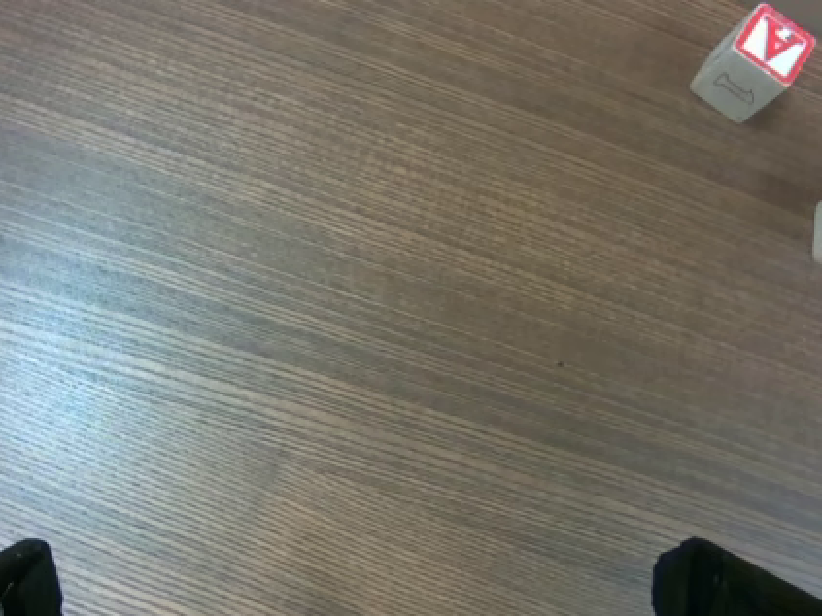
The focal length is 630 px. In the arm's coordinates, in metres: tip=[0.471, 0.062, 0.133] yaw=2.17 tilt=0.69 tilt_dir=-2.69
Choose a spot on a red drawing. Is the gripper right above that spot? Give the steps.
Red drawing: at (776, 45)
Going straight down, the gripper lands at: (322, 527)
Gap right in the image ≈ 0.186 m
Gap up in the image ≈ 0.198 m
Image right, in the arm's axes = (cos(yaw), sin(yaw)) = (cos(2.17), sin(2.17)) = (-0.564, 0.826)
Image up, in the arm's axes = (-sin(yaw), cos(yaw)) = (-0.826, -0.564)
Move = gap right × image right + gap up × image up = 0.186 × (-0.564, 0.826) + 0.198 × (-0.826, -0.564) = (-0.268, 0.042) m
New position = tip + move = (0.471, 0.062) + (-0.268, 0.042) = (0.203, 0.104) m
Distance to move = √((-0.268)² + 0.042²) = 0.271 m
Lined up (within 0.02 m)? 0.271 ≥ 0.02, so no
